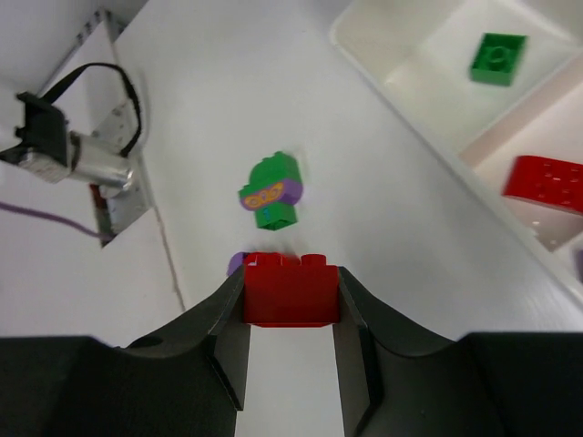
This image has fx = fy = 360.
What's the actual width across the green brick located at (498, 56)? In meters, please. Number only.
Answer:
0.034
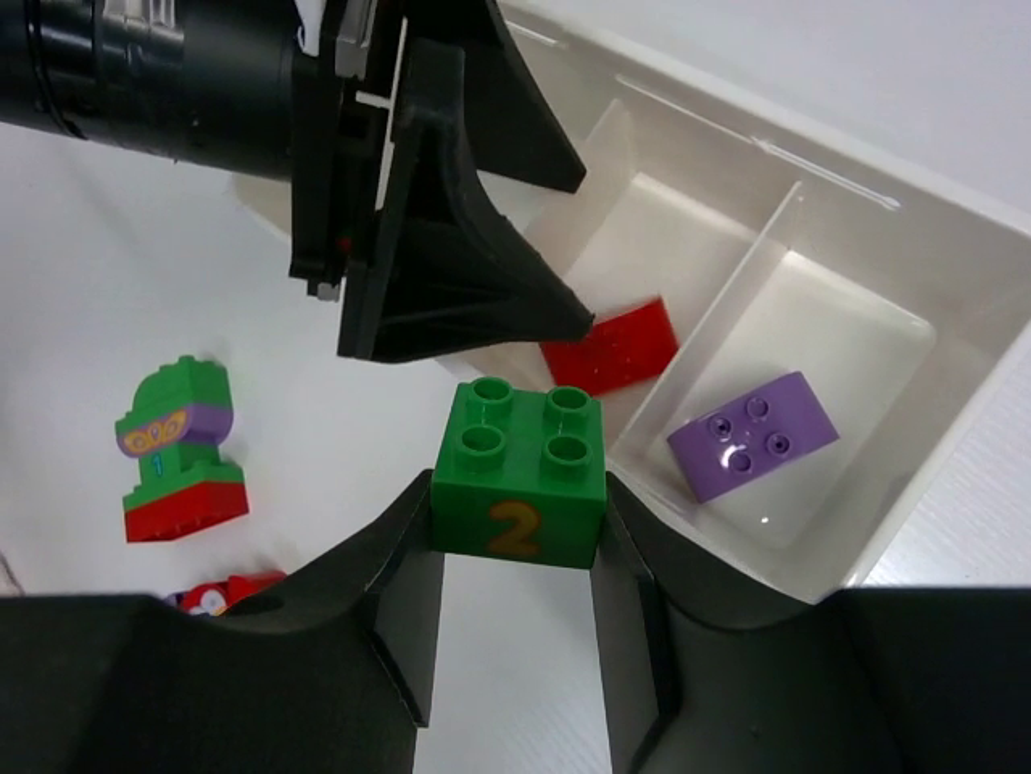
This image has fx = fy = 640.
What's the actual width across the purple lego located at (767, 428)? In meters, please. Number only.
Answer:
0.031
